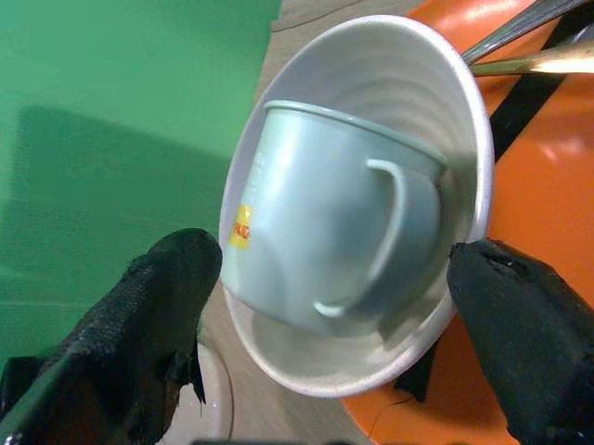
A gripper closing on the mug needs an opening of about 73 millimetres.
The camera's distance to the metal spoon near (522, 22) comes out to 144 millimetres.
